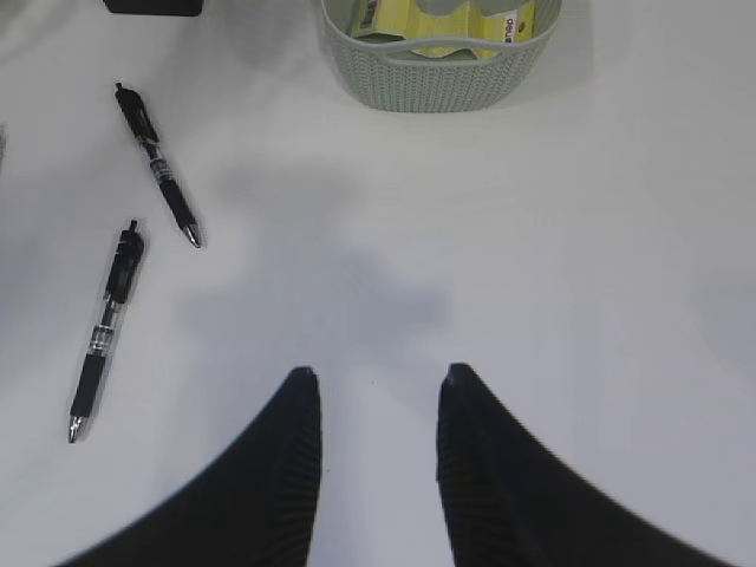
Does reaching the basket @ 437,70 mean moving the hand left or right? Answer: Right.
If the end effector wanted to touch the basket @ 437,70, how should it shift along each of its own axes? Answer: 4.4 centimetres right / 3.1 centimetres up / 27.8 centimetres forward.
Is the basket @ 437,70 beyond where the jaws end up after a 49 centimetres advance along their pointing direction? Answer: No.
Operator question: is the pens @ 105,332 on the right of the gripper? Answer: No.
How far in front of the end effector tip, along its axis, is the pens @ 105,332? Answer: 22.8 centimetres.
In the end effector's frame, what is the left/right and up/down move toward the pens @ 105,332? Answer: 17.0 centimetres left / 12.5 centimetres down.
